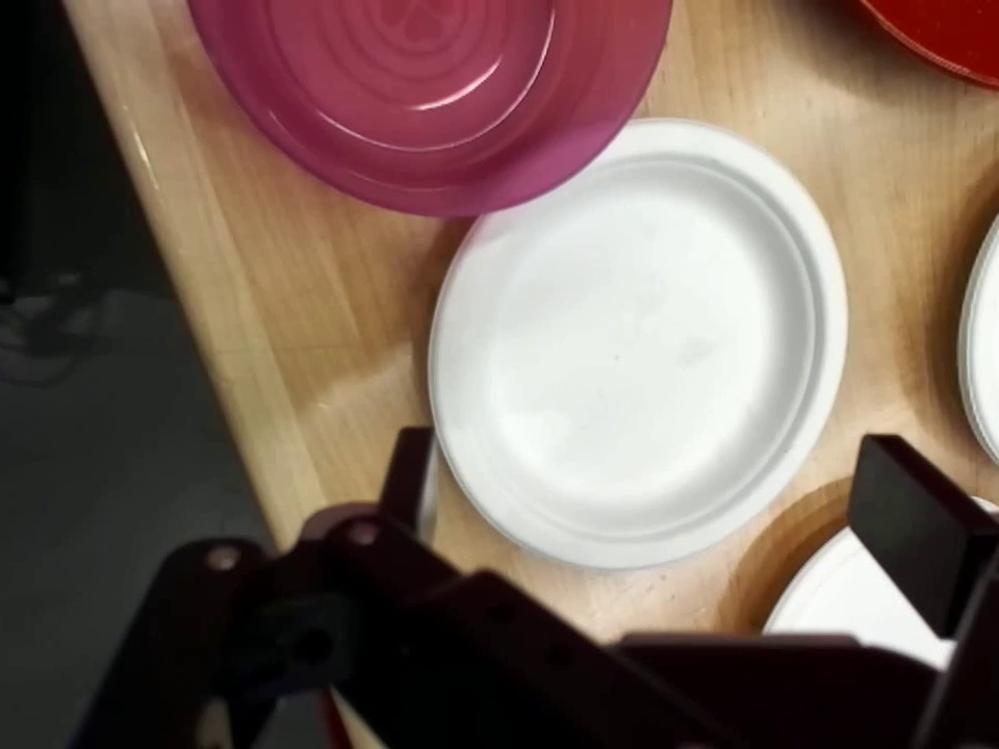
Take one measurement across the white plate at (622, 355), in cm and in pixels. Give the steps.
Physical span ≈ 15.2 cm
Opposite edges: (453, 476), (829, 231)
Apparent span = sqrt((829 - 453)^2 + (476 - 231)^2) = 449 px
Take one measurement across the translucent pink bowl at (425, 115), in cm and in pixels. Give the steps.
Physical span ≈ 10.2 cm
Opposite edges: (244, 109), (636, 109)
Apparent span = 636 - 244 = 392 px
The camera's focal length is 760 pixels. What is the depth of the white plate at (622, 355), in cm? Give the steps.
Depth = focal length * physical span / apparent span = 760 * 15.2 / 449 = 25.7 cm
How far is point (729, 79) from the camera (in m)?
0.254
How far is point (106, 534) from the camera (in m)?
1.188
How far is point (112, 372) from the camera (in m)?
1.133
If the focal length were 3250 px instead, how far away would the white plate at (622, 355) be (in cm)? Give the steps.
Depth = focal length * physical span / apparent span = 3250 * 15.2 / 449 = 110.0 cm
